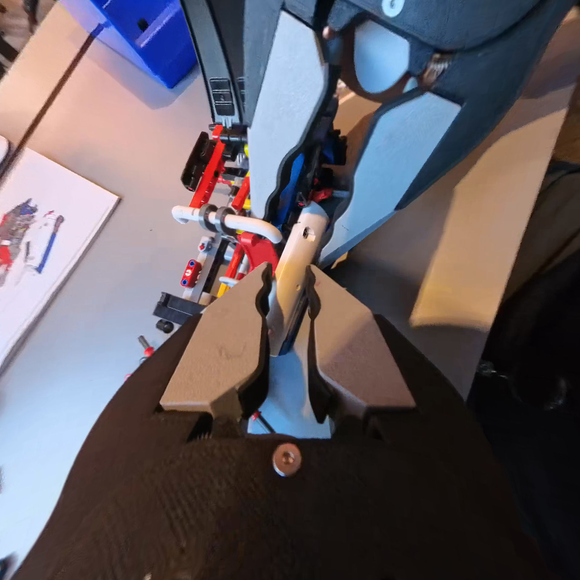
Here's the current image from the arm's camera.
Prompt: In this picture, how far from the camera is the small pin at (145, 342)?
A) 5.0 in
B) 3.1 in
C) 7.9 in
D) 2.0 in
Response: C

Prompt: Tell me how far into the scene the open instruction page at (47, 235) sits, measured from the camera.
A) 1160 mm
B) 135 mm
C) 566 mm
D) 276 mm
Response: D

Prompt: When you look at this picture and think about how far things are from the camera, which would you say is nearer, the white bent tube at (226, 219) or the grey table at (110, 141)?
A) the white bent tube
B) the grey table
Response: A

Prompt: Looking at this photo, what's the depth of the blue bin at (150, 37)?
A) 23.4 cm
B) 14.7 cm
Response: A

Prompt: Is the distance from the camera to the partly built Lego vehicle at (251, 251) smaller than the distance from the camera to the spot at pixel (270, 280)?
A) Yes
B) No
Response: B

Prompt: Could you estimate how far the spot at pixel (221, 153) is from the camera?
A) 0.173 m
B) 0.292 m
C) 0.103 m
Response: A

